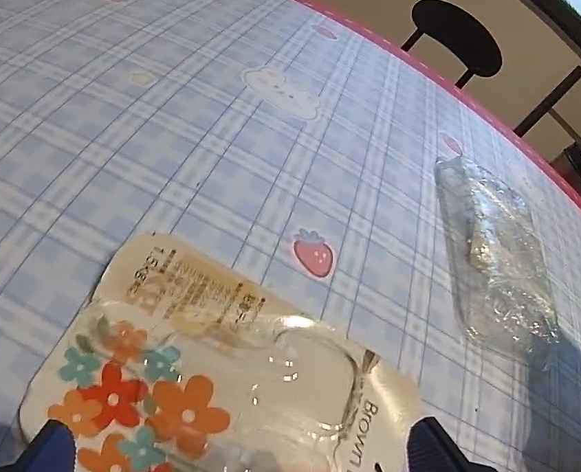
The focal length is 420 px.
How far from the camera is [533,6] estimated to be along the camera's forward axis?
102.6 cm

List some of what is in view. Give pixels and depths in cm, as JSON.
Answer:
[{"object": "tablecloth", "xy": [38, 143], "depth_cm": 20.0}]

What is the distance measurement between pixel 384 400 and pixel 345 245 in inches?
3.72

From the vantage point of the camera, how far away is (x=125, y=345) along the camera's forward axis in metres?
0.158

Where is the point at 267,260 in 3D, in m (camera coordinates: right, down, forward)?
(-0.012, 0.013, 0.219)

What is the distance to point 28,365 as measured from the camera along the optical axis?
138mm

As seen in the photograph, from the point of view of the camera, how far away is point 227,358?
0.171 m

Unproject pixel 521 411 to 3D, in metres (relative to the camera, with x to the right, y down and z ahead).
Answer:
(0.165, 0.113, 0.244)

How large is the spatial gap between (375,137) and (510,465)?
10.41 inches

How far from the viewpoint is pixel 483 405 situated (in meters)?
0.231

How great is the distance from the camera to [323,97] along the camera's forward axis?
1.126 ft

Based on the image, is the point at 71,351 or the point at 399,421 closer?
the point at 71,351

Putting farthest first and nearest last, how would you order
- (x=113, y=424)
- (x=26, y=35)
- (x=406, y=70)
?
(x=406, y=70) > (x=26, y=35) > (x=113, y=424)

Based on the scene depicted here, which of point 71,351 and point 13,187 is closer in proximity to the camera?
point 71,351

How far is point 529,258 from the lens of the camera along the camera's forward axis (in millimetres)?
307

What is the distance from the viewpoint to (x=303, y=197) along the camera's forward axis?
0.259m

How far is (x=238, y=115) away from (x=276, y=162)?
46mm

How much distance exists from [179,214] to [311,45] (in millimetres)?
276
